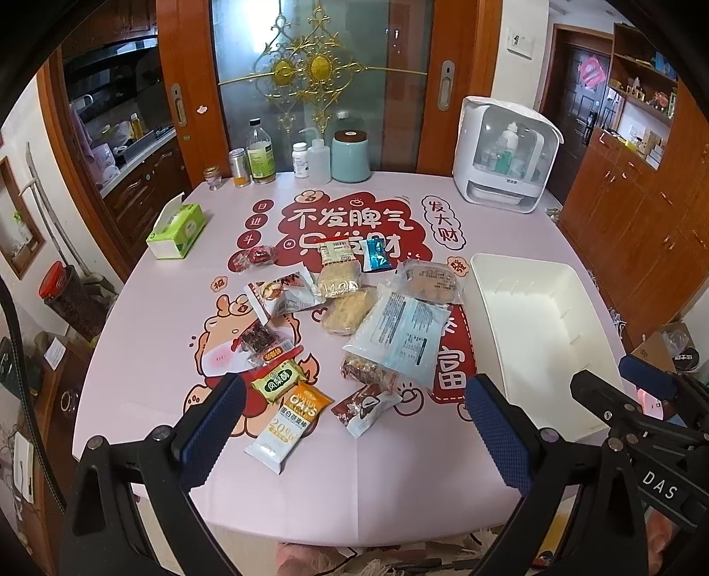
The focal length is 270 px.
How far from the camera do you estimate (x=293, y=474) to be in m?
0.288

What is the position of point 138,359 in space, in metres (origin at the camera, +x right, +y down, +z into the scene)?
(-0.385, 0.107, 0.371)

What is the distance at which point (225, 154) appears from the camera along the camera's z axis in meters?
0.706

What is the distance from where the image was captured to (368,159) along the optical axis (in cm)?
68.2

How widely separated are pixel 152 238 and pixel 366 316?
0.505 meters

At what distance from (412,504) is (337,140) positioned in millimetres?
775

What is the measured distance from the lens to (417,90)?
0.590m

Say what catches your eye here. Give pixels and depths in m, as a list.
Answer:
- green packet (276, 381): 0.351 m
- white countertop appliance (505, 164): 0.575 m
- large blue-and-white bag (398, 337): 0.369 m
- teal canister (350, 155): 0.646 m
- empty white bin (540, 337): 0.409 m
- green tissue box (177, 232): 0.488 m

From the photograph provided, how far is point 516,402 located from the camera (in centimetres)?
33.9

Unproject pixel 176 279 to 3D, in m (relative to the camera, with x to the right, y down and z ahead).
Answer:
(-0.372, -0.044, 0.489)

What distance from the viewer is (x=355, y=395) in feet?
1.147

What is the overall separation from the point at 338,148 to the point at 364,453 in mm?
683

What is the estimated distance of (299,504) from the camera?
0.263m

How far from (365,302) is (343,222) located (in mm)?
268

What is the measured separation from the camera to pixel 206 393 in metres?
0.347

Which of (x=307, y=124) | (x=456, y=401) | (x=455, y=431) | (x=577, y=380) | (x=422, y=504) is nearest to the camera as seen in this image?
(x=577, y=380)

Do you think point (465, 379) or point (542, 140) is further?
point (542, 140)

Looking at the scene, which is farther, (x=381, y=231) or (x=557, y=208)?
(x=557, y=208)
